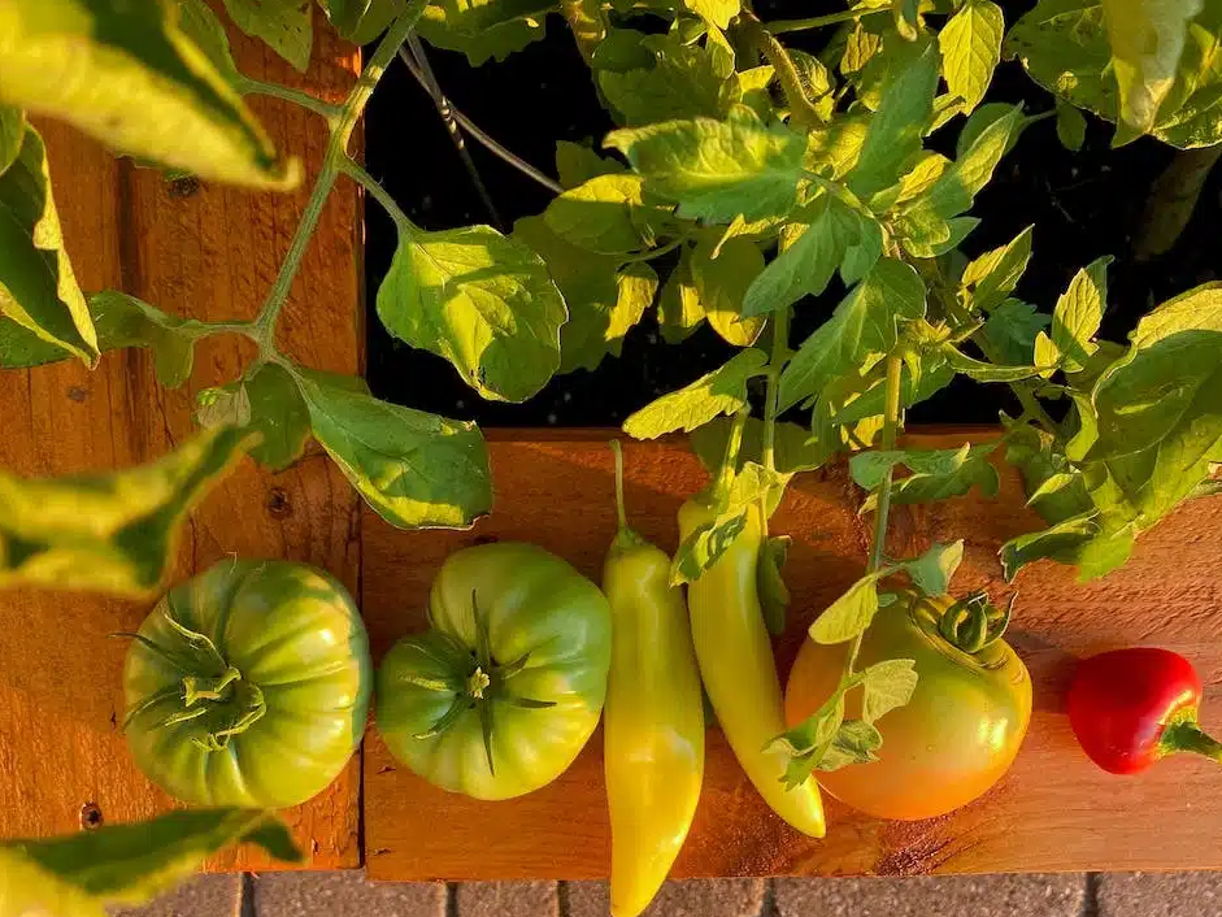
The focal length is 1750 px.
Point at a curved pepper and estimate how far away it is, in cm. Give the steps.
Pixel: (646, 717)
Edge pixels: (617, 442), (651, 899)
Apparent size = √((651 − 617)² + (899 − 442)²) = 458 px
Actual size ≈ 15.6 cm
Depth = focal length × actual size ÷ apparent size = 1750 × 15.6 ÷ 458 = 59.6 cm
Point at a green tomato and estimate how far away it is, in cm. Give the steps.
Pixel: (498, 673)
Edge pixels: (438, 782), (557, 559)
Apparent size = √((557 − 438)² + (782 − 559)²) = 253 px
Actual size ≈ 8.4 cm
Depth = focal length × actual size ÷ apparent size = 1750 × 8.4 ÷ 253 = 58.1 cm
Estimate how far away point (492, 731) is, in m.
0.574
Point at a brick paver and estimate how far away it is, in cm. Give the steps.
Pixel: (935, 905)
Edge pixels: (777, 905), (1082, 903)
Apparent size = √((1082 − 777)² + (905 − 903)²) = 305 px
Actual size ≈ 15.4 cm
Depth = focal length × actual size ÷ apparent size = 1750 × 15.4 ÷ 305 = 88.4 cm
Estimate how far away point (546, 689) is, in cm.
57.6
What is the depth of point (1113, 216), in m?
0.741
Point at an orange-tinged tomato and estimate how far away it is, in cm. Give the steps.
Pixel: (931, 722)
Edge pixels: (794, 663), (1014, 753)
Apparent size = √((1014 − 794)² + (753 − 663)²) = 238 px
Actual size ≈ 7.7 cm
Depth = focal length × actual size ÷ apparent size = 1750 × 7.7 ÷ 238 = 56.6 cm
